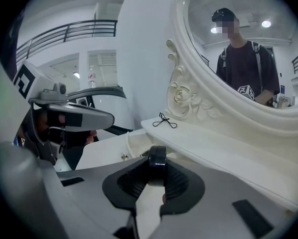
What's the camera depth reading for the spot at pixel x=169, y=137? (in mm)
190 millimetres
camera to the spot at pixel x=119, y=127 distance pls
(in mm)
602 millimetres
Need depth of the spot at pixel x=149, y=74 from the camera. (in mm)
476 millimetres
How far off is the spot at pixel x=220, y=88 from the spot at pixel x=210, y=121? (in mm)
97 millimetres
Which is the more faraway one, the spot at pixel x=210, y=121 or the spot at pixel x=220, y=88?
the spot at pixel x=210, y=121
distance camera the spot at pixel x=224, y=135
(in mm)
150 millimetres
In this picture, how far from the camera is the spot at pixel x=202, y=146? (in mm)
141 millimetres
